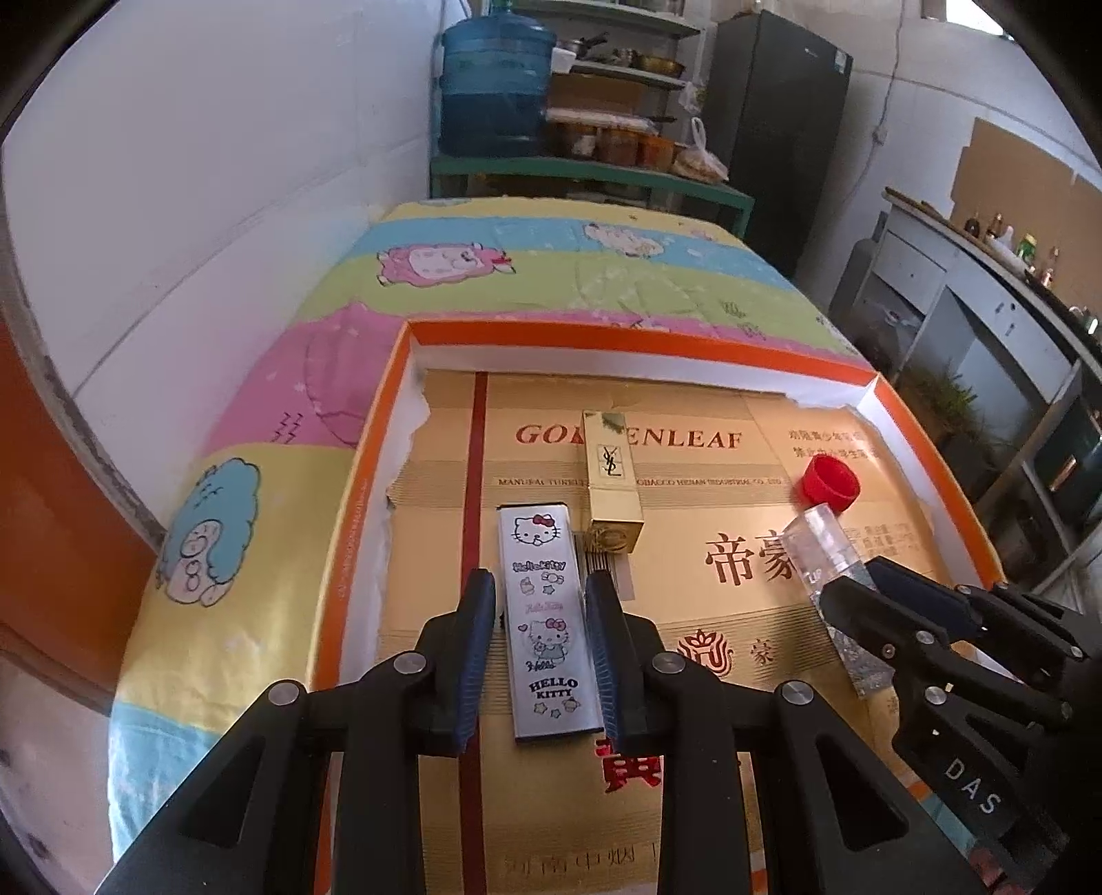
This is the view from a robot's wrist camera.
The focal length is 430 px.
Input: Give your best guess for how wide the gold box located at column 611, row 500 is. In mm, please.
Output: ~18 millimeters
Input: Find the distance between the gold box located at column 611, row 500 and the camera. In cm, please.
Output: ~14.2 centimeters
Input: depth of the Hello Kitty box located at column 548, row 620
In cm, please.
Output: ~12.0 centimeters
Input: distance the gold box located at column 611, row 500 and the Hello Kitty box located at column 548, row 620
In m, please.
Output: ~0.046 meters
